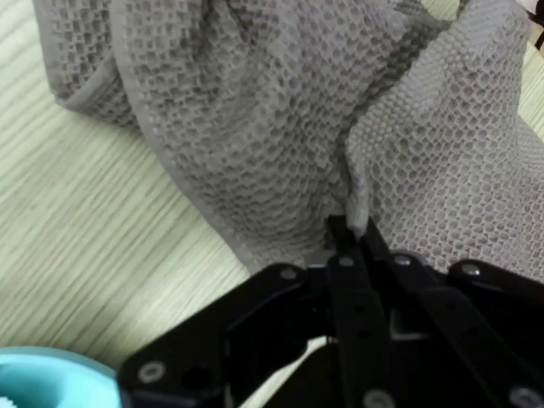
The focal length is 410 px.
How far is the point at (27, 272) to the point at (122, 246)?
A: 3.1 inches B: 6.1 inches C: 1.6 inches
C
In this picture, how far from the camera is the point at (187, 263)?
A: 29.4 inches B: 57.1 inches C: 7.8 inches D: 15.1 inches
C
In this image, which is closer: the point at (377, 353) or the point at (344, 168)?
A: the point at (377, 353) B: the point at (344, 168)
A
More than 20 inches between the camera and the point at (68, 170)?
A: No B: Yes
A
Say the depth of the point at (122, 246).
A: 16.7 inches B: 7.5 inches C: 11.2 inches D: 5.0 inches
B
